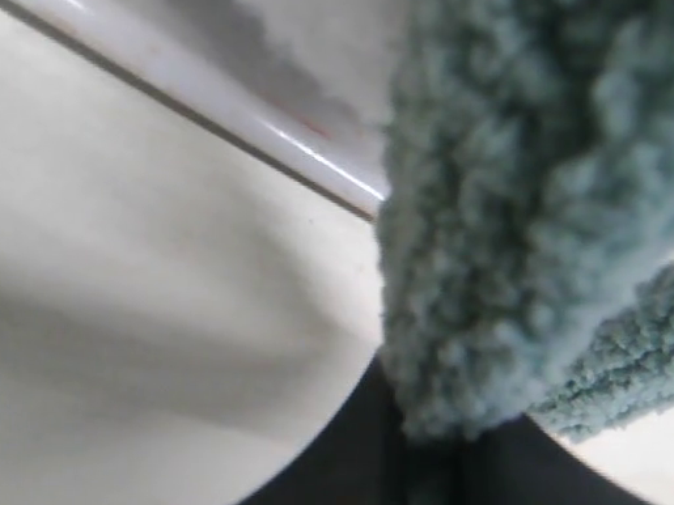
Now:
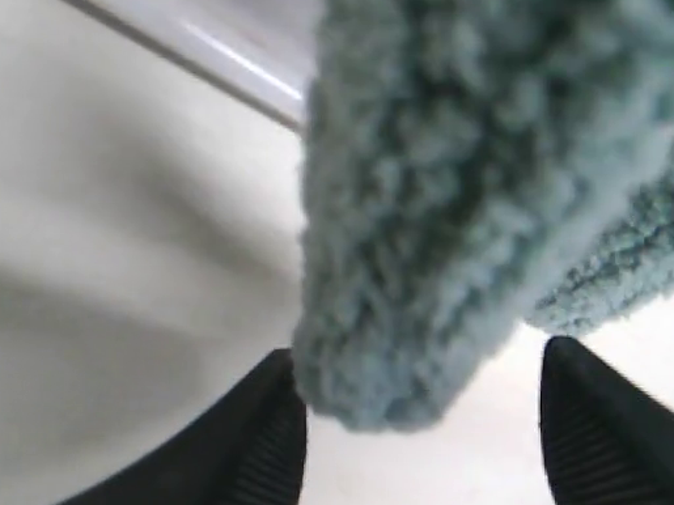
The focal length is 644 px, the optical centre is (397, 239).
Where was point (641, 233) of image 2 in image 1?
[632, 355]
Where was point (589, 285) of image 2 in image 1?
[586, 397]
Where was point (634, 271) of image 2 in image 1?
[626, 388]
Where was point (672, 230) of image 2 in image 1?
[658, 356]
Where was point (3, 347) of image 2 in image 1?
[56, 454]
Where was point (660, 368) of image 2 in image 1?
[665, 460]
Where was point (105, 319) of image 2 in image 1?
[144, 427]
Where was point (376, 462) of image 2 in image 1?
out of view
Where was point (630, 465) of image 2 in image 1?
on the gripper
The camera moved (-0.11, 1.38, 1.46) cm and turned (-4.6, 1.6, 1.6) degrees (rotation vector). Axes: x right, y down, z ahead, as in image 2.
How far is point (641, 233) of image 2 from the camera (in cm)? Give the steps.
In image 1: (632, 355)
Lens distortion: small
Corrected for the turn = (632, 355) rotated by (4.6, -1.6, -1.6) degrees = (612, 295)
Disparity in y = 295 - 233 = 62 px
Pixels from centre = 295 - 239 = 56 px
Depth = (focal length * move down - pixels from centre * move ahead) / disparity = (644 * 1.38 - 56 * 1.46) / 62 = (888.72 - 81.76) / 62 = 806.96 / 62 = 13.0 cm
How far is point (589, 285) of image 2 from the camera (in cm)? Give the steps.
In image 1: (586, 397)
Lens distortion: small
Corrected for the turn = (586, 397) rotated by (4.6, -1.6, -1.6) degrees = (567, 337)
Disparity in y = 337 - 285 = 52 px
Pixels from centre = 337 - 239 = 98 px
Depth = (focal length * move down - pixels from centre * move ahead) / disparity = (644 * 1.38 - 98 * 1.46) / 52 = (888.72 - 143.08) / 52 = 745.64 / 52 = 14.3 cm
